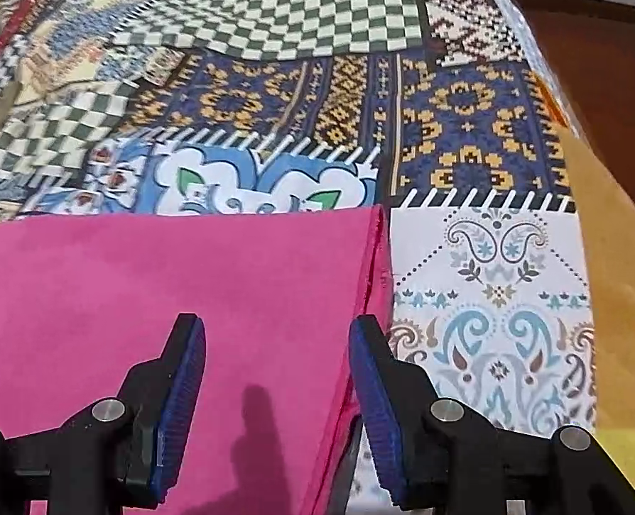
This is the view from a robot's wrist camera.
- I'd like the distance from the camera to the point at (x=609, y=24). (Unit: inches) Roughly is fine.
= 49
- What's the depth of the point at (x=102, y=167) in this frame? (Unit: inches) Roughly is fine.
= 10
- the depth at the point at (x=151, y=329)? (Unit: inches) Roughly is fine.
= 7
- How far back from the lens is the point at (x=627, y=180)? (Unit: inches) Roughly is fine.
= 36
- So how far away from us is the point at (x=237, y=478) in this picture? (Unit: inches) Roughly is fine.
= 6
